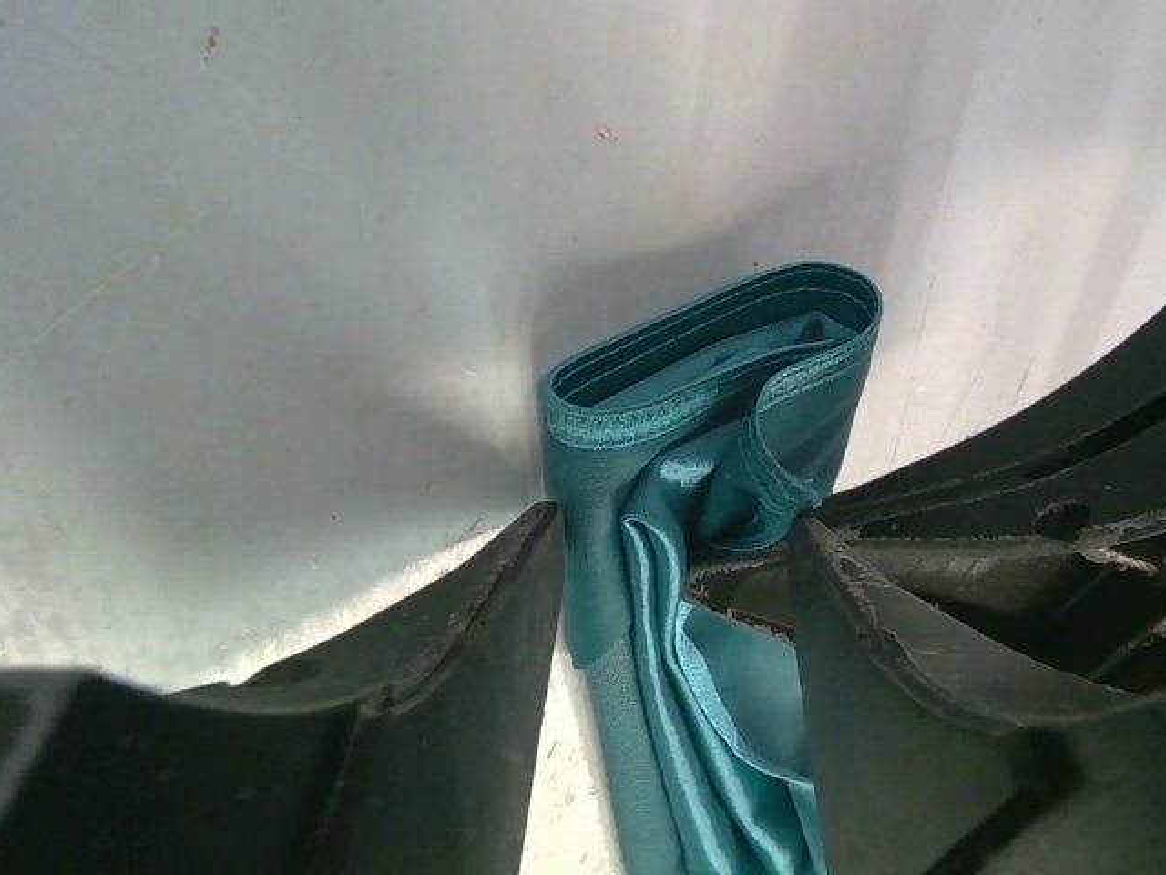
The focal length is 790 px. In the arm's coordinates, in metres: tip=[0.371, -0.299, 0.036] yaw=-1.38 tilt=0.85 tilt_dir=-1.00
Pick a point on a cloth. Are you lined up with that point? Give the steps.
Cloth: pixel (698, 411)
Spot straight below the gripper: (640, 512)
Error right in the picture: about 0.014 m
Error up in the picture: about 0.018 m
Picture right, in the arm's axes = (cos(yaw), sin(yaw)) = (cos(-1.38), sin(-1.38)) = (0.190, -0.982)
Picture up, in the arm's axes = (-sin(yaw), cos(yaw)) = (0.982, 0.190)
Move = error right * picture right + error up * picture up = 0.014 * (0.190, -0.982) + 0.018 * (0.982, 0.190) = (0.020, -0.010) m
New position = tip + move = (0.371, -0.299) + (0.020, -0.010) = (0.391, -0.309) m
Distance to move = sqrt(0.020^2 + (-0.010)^2) = 0.022 m
Lined up (within 0.02 m)? 0.022 >= 0.02, so no
